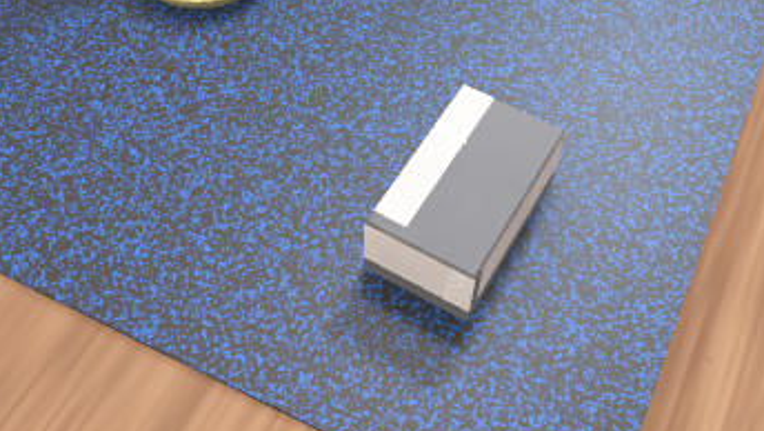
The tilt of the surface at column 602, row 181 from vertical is 90°.
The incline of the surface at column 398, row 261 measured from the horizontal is 90°.
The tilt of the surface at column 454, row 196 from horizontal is 0°.
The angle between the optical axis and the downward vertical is 34°.
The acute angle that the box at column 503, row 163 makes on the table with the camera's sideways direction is 60°.
